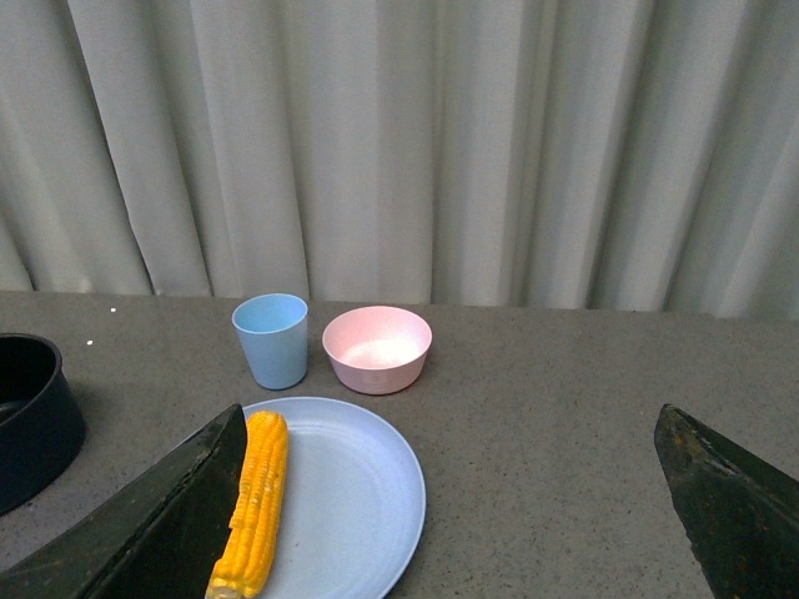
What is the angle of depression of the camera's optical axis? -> ~30 degrees
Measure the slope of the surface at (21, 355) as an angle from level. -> ~87 degrees
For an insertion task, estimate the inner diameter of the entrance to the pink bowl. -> ~11.1 cm
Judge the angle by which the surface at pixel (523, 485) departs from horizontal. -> ~0 degrees
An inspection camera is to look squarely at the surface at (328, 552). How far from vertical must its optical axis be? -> ~0 degrees
